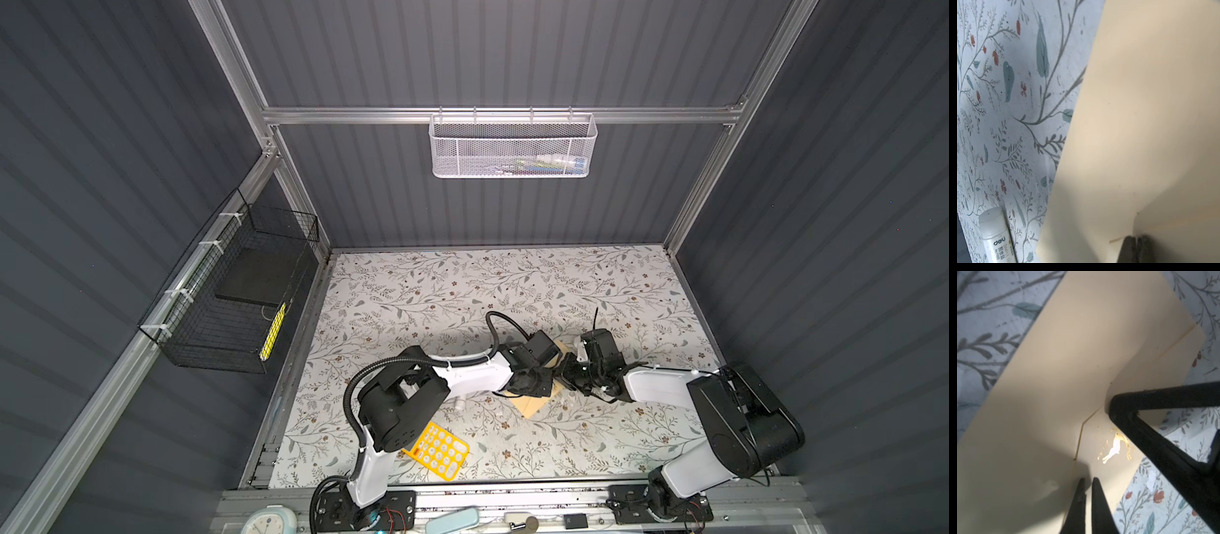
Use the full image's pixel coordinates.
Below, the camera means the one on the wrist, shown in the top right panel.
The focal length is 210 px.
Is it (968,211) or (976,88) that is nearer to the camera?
(976,88)

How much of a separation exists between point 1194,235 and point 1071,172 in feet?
0.256

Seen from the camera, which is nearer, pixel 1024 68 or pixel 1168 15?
pixel 1168 15

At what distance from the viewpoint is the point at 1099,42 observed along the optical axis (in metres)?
0.090

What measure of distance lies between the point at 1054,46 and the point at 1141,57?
2.45 inches

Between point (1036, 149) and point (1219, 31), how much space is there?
141mm

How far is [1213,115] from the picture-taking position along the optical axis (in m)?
0.056

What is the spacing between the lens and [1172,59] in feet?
0.208

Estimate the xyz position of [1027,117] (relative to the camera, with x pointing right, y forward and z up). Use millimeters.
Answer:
(-41, 167, 9)

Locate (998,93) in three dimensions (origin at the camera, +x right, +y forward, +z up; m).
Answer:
(-0.074, 0.206, 0.031)

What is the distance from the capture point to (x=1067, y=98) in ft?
0.393

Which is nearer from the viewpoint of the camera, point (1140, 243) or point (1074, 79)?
point (1140, 243)

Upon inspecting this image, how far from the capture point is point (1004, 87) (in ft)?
0.626

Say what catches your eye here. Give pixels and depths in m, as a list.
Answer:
- envelope (1205, 107): 0.058 m
- white glue stick (999, 254): 0.268 m

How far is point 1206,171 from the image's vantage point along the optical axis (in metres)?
0.061

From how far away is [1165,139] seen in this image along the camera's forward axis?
0.072m

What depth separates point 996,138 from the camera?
23.5 centimetres

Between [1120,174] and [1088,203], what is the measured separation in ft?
0.120
